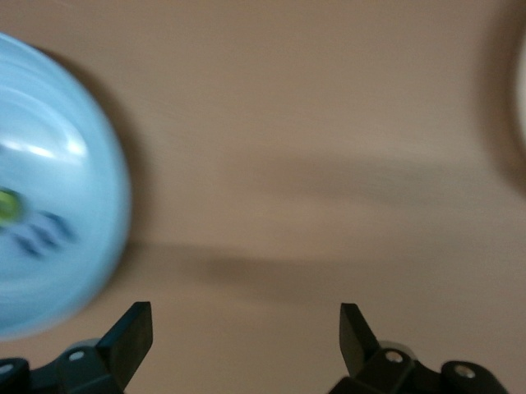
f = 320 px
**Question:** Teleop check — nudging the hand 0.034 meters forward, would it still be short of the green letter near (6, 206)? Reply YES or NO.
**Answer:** YES

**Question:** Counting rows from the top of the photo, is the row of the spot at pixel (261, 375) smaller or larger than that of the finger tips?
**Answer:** larger

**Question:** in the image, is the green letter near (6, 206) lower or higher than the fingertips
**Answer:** higher

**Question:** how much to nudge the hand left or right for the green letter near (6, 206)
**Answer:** left 162 millimeters

